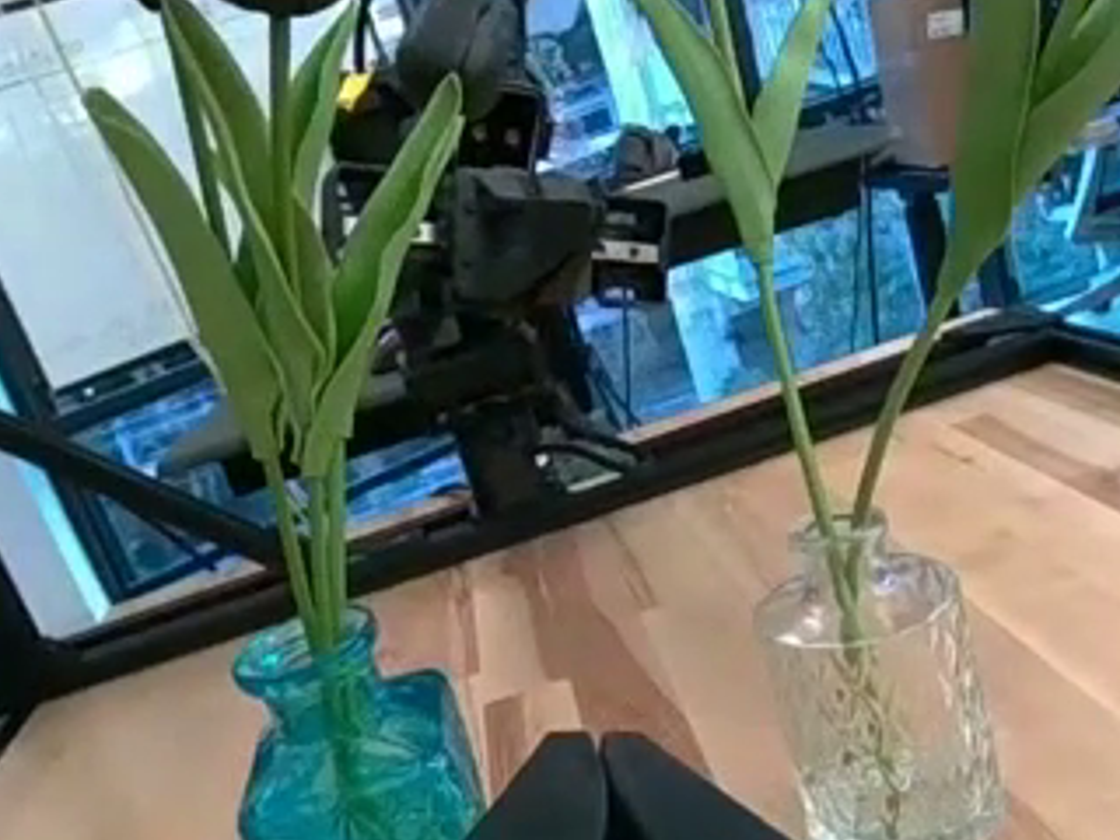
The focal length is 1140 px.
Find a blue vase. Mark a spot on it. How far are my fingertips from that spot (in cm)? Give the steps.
Where the fingertips would meet: pixel (609, 782), depth ≈ 10.9 cm
Blue vase: pixel (358, 813), depth ≈ 33.2 cm
Forward = object depth - fingertip depth = 33.2 - 10.9 = 22.3 cm
Right of the fingertips ≈ -5.1 cm
Down from the fingertips ≈ 4.7 cm
Straight-line distance = √(forward² + right² + down²) = √(22.3² + (-5.1)² + 4.7²) = 23.4 cm
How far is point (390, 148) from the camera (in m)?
0.59
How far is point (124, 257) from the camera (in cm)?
305.6
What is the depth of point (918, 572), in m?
0.34
